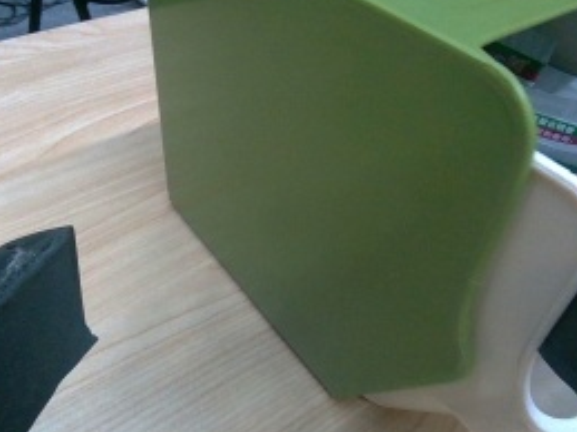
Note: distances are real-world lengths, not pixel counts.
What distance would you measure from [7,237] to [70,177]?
44 millimetres

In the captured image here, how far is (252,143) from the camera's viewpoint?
0.14 meters

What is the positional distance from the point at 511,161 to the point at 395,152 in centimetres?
2.5

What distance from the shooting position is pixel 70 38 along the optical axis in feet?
1.08

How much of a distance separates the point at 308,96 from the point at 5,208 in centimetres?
17.0

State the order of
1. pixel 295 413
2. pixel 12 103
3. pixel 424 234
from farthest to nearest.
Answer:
1. pixel 12 103
2. pixel 295 413
3. pixel 424 234

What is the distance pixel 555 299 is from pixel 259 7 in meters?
0.09

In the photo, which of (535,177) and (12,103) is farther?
(12,103)

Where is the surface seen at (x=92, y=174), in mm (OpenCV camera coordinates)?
(-98, -20, 237)

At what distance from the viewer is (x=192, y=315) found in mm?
187

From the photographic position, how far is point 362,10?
3.65 inches

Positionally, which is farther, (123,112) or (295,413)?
(123,112)

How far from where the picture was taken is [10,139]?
0.25m

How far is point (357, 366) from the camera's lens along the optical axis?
0.14m

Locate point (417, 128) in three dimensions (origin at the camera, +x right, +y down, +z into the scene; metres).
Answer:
(0.024, -0.016, 0.092)

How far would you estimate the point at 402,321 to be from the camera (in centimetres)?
11.8

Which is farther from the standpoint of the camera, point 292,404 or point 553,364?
point 292,404

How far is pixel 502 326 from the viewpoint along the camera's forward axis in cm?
9.1

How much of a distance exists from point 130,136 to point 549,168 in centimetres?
22.7

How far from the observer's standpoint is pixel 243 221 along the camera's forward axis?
169mm

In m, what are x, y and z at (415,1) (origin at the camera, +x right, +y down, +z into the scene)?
(0.024, -0.041, 0.094)

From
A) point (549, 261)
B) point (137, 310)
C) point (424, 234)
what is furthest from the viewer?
point (137, 310)

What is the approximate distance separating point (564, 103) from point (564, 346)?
0.422 ft
